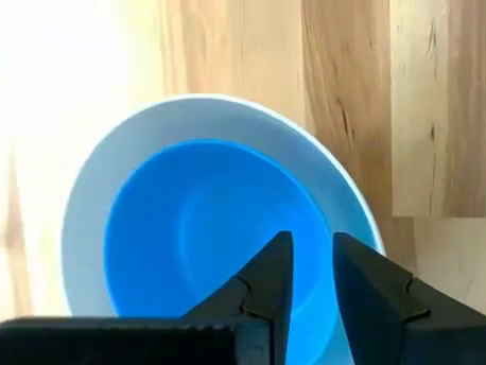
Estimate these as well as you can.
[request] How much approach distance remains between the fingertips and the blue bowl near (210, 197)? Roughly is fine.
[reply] Along where the gripper points, the separation between its tips and the blue bowl near (210, 197) is 8 centimetres.
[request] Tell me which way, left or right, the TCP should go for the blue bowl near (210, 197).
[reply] To line up with the blue bowl near (210, 197), the gripper must shift left.
